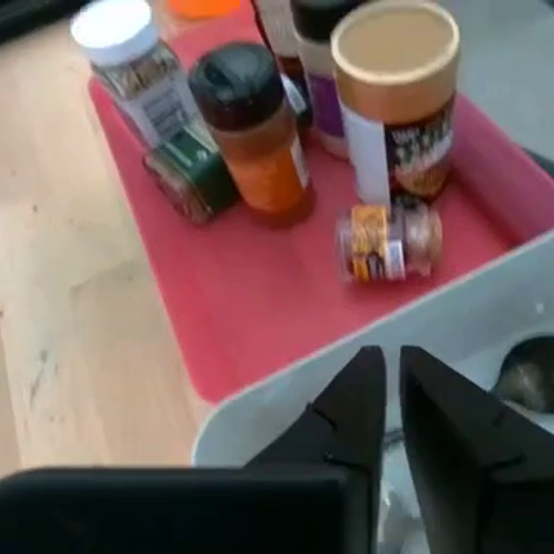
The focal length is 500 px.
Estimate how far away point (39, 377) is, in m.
0.29
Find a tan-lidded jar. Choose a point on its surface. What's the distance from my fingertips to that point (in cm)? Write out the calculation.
Where the fingertips would meet: at (388, 364), depth ≈ 10.9 cm
Tan-lidded jar: at (394, 39), depth ≈ 22.2 cm
Ahead = object depth - fingertip depth = 22.2 - 10.9 = 11.3 cm
Right of the fingertips ≈ 1.4 cm
Down from the fingertips ≈ -12.7 cm
Straight-line distance = √(ahead² + right² + down²) = √(11.3² + 1.4² + (-12.7)²) = 17.1 cm
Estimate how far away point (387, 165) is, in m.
0.25
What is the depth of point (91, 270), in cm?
32.6
